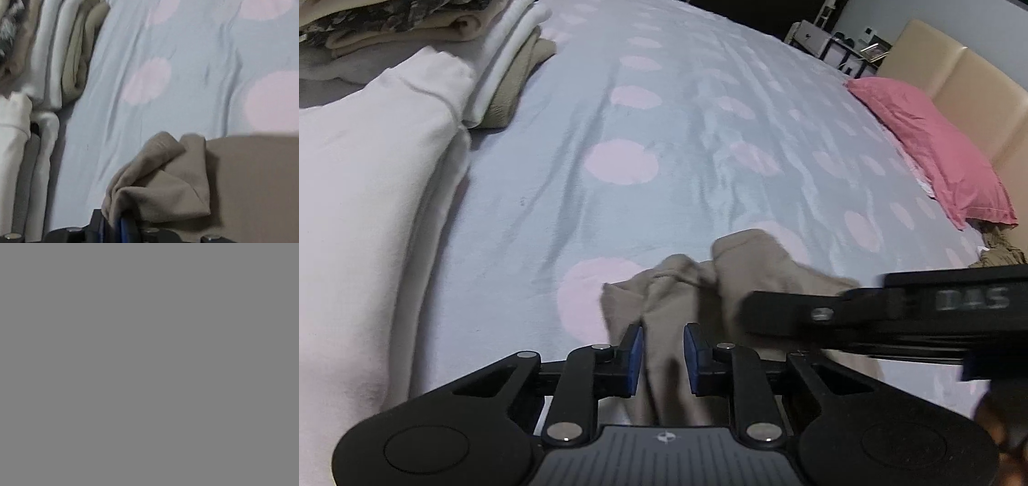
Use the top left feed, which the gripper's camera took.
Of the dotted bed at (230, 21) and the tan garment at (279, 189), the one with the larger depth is the dotted bed.
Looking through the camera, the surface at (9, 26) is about 361mm away.
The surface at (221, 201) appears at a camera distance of 179mm.
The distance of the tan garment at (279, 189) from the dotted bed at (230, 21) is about 236mm.
